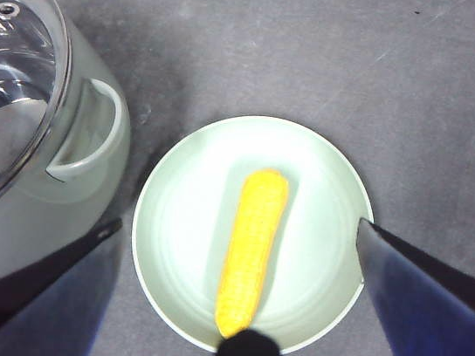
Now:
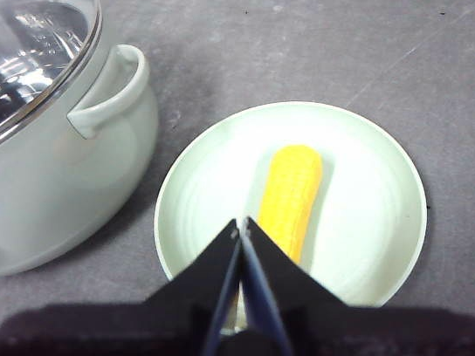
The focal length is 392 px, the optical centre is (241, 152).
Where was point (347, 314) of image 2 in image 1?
on the gripper
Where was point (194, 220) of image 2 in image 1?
[168, 232]
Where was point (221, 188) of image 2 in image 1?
[193, 200]
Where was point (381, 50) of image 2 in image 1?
[353, 51]
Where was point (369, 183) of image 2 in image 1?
[329, 205]
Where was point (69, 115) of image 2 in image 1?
[48, 169]
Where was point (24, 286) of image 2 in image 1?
hidden
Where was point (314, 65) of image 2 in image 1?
[287, 63]
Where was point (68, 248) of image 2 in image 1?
hidden
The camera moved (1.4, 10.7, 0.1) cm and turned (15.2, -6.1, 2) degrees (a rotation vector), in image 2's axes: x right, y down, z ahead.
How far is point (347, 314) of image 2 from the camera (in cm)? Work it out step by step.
Match in image 1: it moves with the camera, so can't triangulate
Depth by eye: about 5.7 cm
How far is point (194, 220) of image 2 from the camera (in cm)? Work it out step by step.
Match in image 1: (168, 232)
Lens distortion: small
With the camera's turn undone = (168, 232) rotated by (-15.2, 6.1, -2) degrees = (211, 349)
Parallax in y = 349 - 220 = 129 px
Pixels from centre = 349 - 152 = 197 px
Depth = (focal length * move down - pixels from centre * move ahead) / parallax = (392 * 10.7 - 197 * 0.1) / 129 = (4194.4 - 19.7) / 129 = 4174.7 / 129 = 32.4 cm
